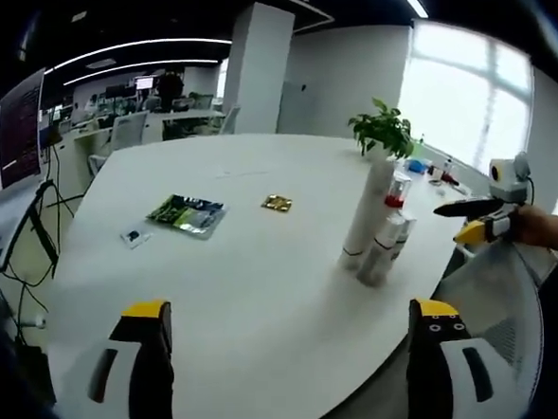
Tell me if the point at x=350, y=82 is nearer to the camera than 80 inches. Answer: Nope.
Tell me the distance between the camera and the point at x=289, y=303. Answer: It's roughly 10.0 inches from the lens.
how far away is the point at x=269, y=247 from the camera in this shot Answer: The point at x=269, y=247 sits about 13.6 inches away.
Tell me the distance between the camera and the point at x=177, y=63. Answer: Depth: 165.9 inches.
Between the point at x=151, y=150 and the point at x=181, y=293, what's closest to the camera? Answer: That would be the point at x=181, y=293.
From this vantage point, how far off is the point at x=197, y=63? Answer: I'd say 181.0 inches.
